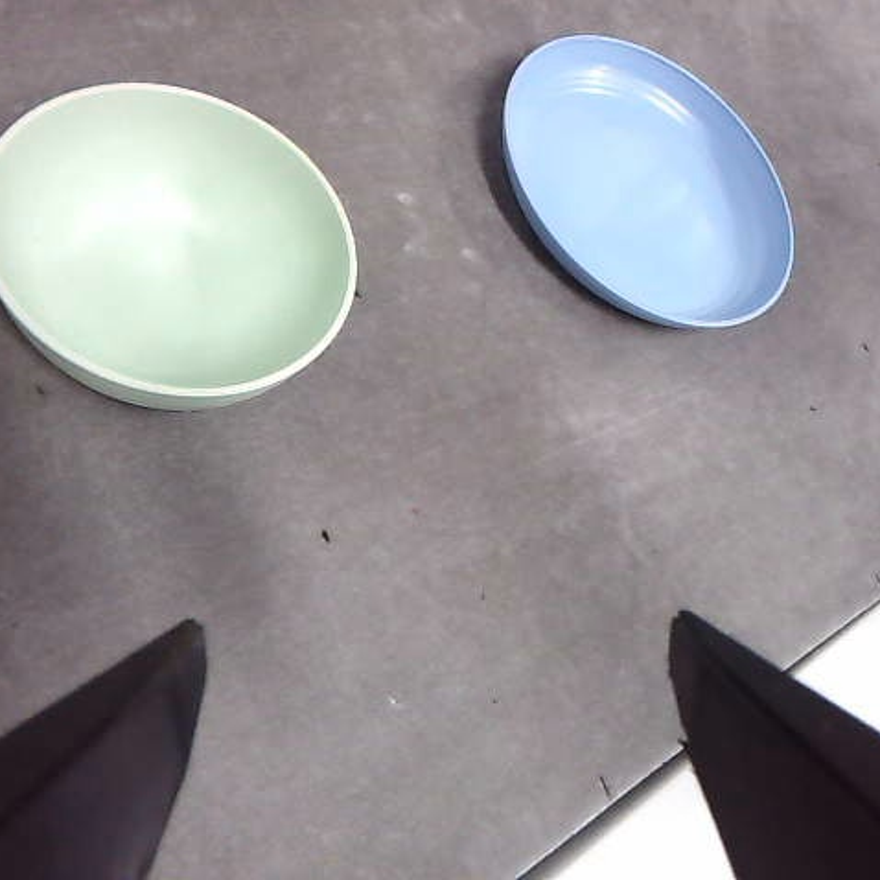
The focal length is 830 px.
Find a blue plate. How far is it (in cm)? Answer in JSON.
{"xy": [645, 185], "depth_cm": 51.5}
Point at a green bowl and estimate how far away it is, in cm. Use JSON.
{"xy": [166, 245], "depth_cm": 36.0}
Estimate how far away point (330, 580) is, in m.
0.34
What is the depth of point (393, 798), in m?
0.32
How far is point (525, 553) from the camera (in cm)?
38.7
